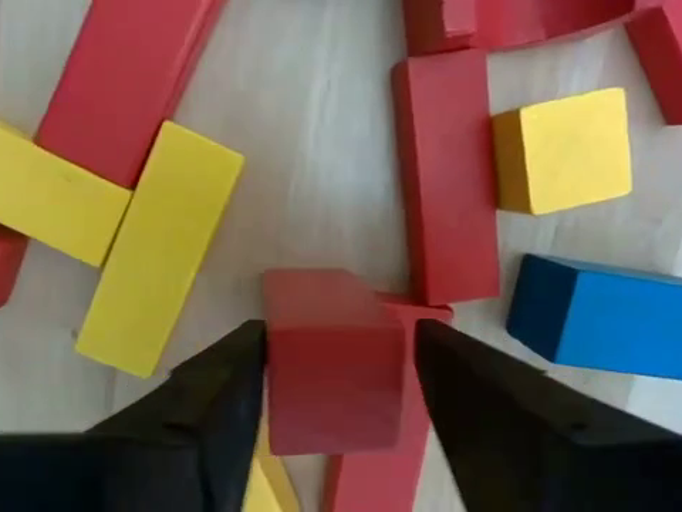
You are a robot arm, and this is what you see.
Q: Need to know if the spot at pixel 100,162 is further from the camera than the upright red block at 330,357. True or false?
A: True.
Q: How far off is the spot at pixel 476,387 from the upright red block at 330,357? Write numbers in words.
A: Three centimetres.
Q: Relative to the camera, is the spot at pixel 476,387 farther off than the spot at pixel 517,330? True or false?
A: False.
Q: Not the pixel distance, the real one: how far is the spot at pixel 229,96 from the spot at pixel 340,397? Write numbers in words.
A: Ten centimetres.
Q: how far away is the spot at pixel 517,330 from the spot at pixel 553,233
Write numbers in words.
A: Four centimetres.
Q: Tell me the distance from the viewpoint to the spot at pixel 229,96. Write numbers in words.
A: Fourteen centimetres.
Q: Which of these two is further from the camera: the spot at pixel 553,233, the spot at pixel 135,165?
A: The spot at pixel 553,233.
